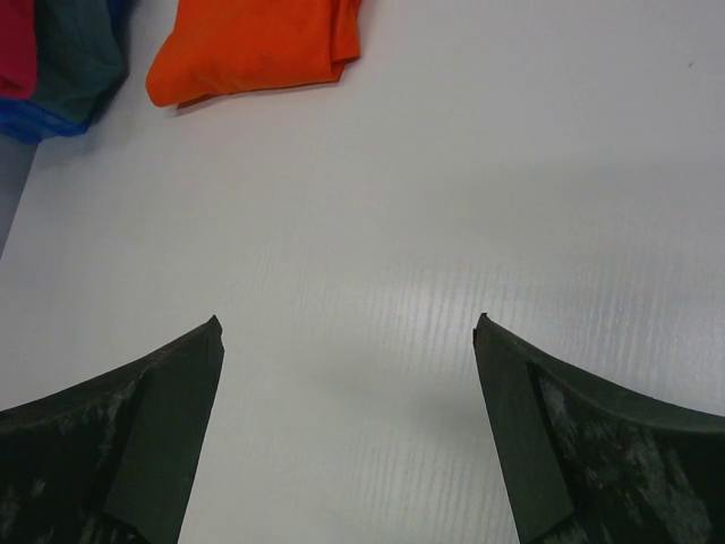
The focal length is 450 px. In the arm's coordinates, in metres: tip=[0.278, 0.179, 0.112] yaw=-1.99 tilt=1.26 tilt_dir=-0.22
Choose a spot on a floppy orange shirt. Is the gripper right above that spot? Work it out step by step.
Floppy orange shirt: at (228, 45)
Going straight down, the gripper lands at: (454, 364)
Gap right in the picture ≈ -0.149 m
Gap up in the picture ≈ 0.256 m
Picture right, in the arm's axes = (cos(yaw), sin(yaw)) = (cos(-1.99), sin(-1.99)) = (-0.407, -0.913)
Picture up, in the arm's axes = (-sin(yaw), cos(yaw)) = (0.913, -0.407)
Move = gap right · picture right + gap up · picture up = -0.149 · (-0.407, -0.913) + 0.256 · (0.913, -0.407) = (0.294, 0.032) m
Goal = tip + move = (0.278, 0.179) + (0.294, 0.032) = (0.572, 0.211) m
Length of the move = √(0.294² + 0.032²) = 0.296 m
Lined up (within 0.02 m)? 0.296 ≥ 0.02, so no
